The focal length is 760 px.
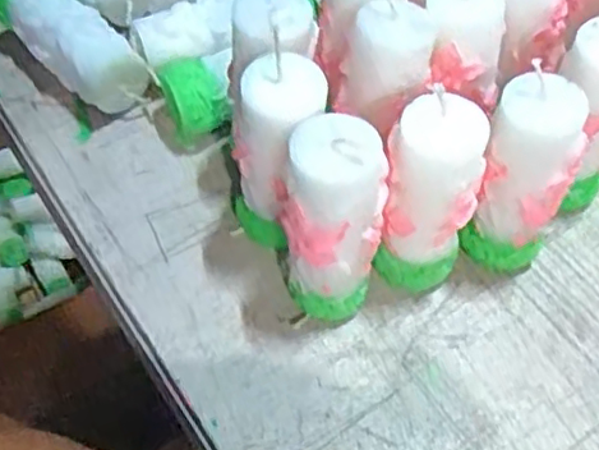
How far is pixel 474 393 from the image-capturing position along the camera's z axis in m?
0.352

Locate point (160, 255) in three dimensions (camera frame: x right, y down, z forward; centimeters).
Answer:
(-7.2, 1.6, 39.5)

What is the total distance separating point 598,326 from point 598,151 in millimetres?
87

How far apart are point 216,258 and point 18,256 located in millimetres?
929

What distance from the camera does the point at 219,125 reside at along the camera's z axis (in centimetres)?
42.4

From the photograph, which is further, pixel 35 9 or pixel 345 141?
pixel 35 9

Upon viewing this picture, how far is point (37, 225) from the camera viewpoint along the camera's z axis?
4.118 feet

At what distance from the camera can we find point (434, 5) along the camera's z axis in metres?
0.347

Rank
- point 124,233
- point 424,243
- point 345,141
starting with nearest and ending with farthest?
point 345,141
point 424,243
point 124,233

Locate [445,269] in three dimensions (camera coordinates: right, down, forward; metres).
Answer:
(0.071, 0.022, 0.367)

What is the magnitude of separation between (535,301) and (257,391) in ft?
0.478

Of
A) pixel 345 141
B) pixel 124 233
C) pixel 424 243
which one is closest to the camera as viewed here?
pixel 345 141

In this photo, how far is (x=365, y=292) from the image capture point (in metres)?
0.370

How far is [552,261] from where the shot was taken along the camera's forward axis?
391 millimetres

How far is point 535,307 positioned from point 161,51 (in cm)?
24.8

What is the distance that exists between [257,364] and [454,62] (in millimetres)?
169

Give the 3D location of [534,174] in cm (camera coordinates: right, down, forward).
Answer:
(10.3, -2.2, 32.7)

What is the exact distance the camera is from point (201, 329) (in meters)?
0.375

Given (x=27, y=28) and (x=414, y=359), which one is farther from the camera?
(x=27, y=28)

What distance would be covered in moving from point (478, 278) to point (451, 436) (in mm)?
84

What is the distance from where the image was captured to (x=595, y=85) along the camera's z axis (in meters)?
0.331

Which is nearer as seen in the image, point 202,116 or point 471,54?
point 471,54

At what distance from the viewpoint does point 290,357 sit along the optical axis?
1.188 feet
